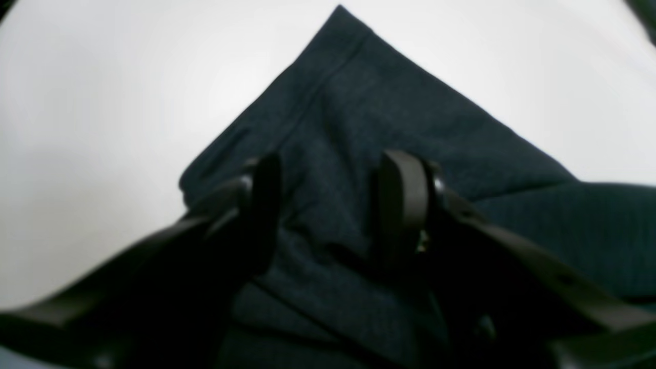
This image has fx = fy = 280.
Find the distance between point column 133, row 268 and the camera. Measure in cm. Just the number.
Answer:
5.6
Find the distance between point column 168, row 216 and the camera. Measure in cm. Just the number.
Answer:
12.8
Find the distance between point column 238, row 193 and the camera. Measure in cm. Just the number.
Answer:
8.8
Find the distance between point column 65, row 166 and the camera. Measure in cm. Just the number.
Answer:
13.7
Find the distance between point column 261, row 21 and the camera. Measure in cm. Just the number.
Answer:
16.5
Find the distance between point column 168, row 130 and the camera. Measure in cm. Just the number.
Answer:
14.2
